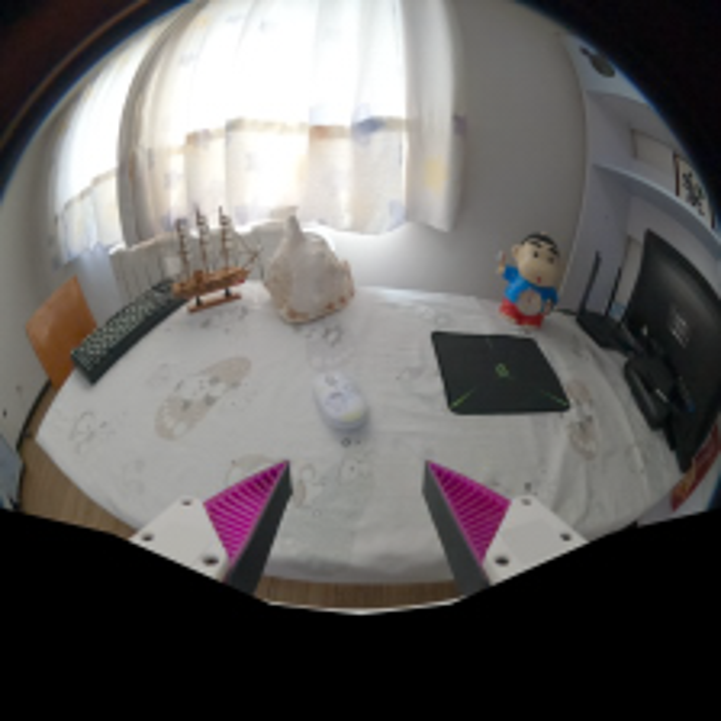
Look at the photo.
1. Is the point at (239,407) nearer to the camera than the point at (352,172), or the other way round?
point at (239,407)
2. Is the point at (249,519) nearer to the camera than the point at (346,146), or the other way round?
point at (249,519)
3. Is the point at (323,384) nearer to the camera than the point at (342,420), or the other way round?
point at (342,420)
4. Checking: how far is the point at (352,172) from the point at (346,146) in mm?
78
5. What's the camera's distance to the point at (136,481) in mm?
247
